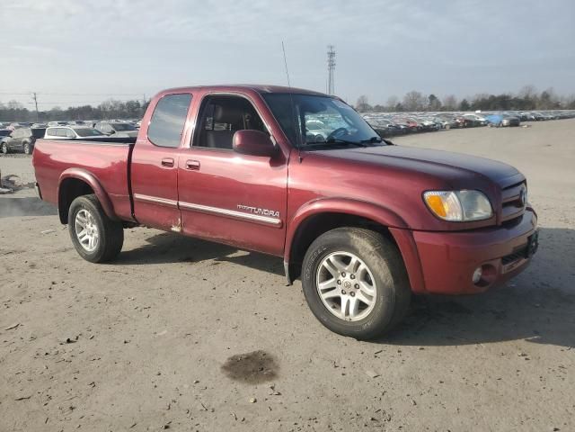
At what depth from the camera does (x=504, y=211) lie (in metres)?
3.41

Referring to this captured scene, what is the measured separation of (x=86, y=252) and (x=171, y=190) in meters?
1.68

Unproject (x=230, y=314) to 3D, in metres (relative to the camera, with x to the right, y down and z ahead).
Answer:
(-0.49, 0.85, 4.09)

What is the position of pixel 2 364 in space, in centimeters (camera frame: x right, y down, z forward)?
(-198, 103, 329)

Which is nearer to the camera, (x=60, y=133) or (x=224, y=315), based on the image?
(x=224, y=315)

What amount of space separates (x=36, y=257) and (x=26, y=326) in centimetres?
212

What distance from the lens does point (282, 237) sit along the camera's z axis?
3.88 meters

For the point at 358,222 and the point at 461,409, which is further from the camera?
the point at 358,222

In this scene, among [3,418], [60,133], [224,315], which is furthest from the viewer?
[60,133]

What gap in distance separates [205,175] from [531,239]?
2.76 meters

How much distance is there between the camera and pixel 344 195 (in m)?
3.45

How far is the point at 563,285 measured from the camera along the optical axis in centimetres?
459

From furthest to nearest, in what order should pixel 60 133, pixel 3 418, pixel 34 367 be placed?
pixel 60 133 → pixel 34 367 → pixel 3 418

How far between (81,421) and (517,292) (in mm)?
3788

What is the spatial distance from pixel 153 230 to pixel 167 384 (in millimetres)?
4427

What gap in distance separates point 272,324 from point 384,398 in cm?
127

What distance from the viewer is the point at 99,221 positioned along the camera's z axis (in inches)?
209

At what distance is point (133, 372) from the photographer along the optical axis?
10.4ft

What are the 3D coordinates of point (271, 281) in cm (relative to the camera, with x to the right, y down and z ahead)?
(-16, 67, 488)

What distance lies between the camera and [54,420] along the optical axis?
2.68 meters

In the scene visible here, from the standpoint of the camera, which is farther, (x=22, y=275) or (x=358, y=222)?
(x=22, y=275)

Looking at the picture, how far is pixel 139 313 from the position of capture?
4.12 metres

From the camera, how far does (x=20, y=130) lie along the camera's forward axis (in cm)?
2870
